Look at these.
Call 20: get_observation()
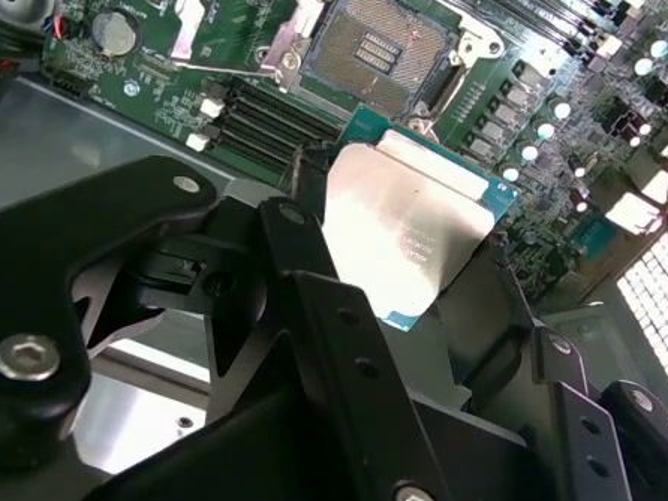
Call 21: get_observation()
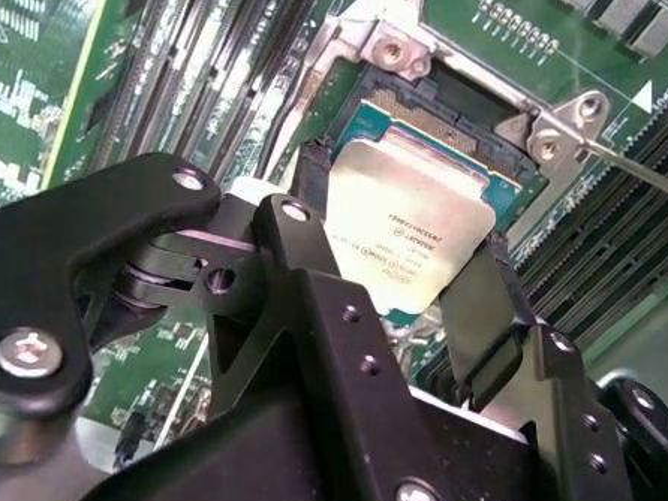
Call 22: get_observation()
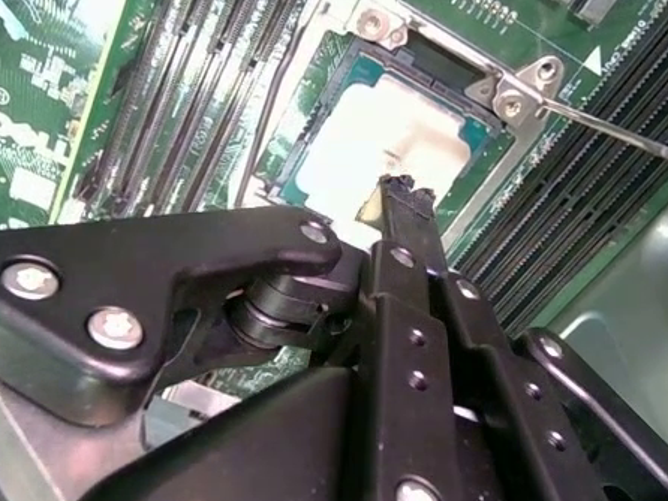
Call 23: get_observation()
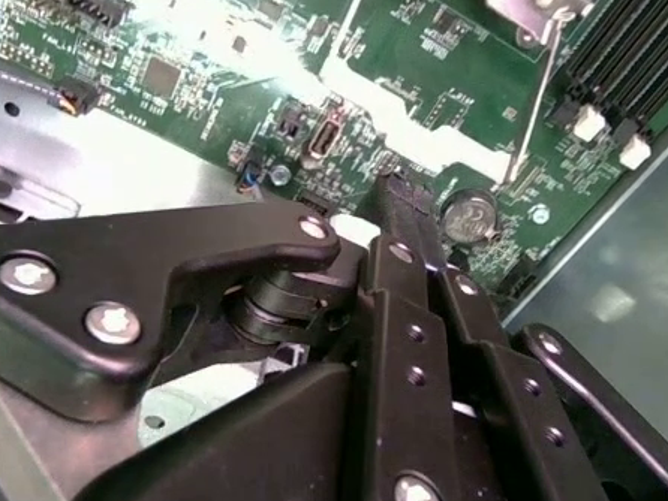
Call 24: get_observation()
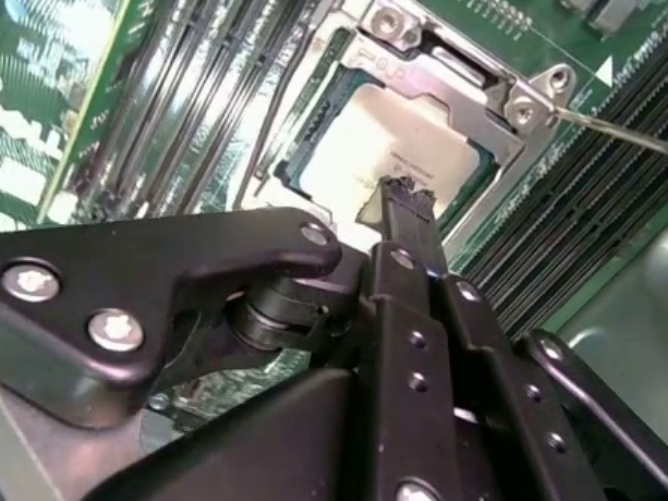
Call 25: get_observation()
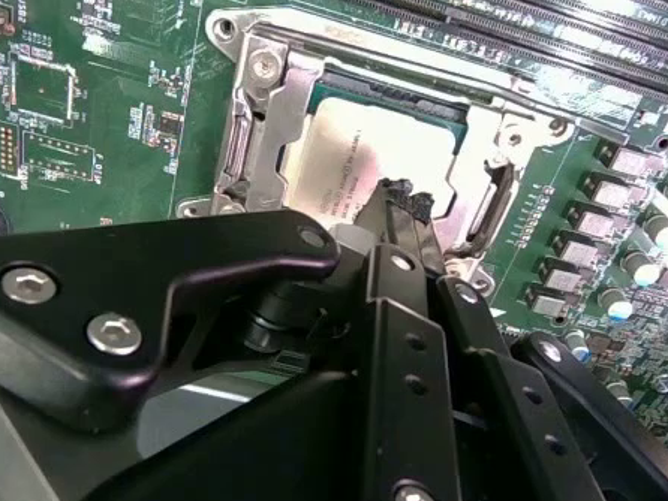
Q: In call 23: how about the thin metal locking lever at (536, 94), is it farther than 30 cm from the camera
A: no
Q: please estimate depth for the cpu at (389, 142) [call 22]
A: Looks like 17.6 cm.
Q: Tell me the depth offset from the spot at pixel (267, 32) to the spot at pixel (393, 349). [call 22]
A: Just about -7.8 cm.
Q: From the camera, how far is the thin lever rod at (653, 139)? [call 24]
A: Approximately 15.8 cm.
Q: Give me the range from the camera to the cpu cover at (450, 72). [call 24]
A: It's about 16.1 cm away.
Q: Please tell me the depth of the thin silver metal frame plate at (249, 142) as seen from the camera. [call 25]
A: It's about 16.4 cm away.
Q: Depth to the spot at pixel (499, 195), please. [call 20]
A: I'd estimate 14.3 cm.
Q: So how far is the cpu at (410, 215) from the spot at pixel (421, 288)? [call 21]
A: The distance is about 2.3 cm.
